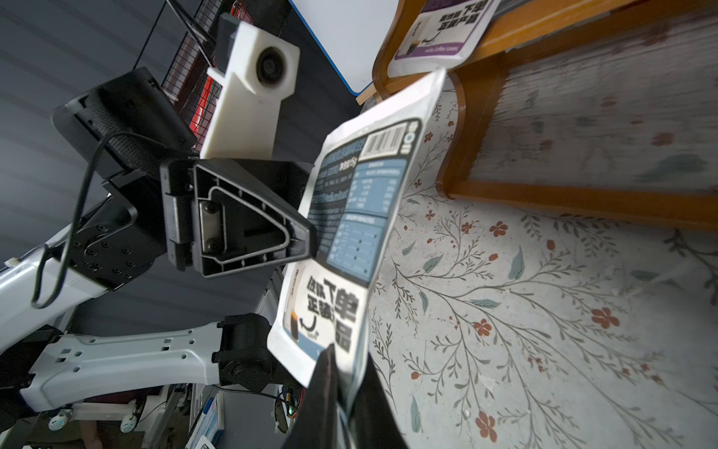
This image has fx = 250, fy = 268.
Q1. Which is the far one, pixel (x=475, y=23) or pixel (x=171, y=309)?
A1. pixel (x=171, y=309)

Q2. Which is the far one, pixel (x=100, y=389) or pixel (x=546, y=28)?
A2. pixel (x=100, y=389)

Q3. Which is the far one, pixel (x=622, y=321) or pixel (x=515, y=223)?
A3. pixel (x=515, y=223)

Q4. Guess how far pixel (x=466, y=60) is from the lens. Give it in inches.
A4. 6.6 inches

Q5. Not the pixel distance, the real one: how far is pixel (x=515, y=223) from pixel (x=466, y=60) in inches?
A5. 6.5 inches

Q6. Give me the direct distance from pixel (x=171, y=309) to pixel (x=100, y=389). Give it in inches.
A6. 12.8 inches

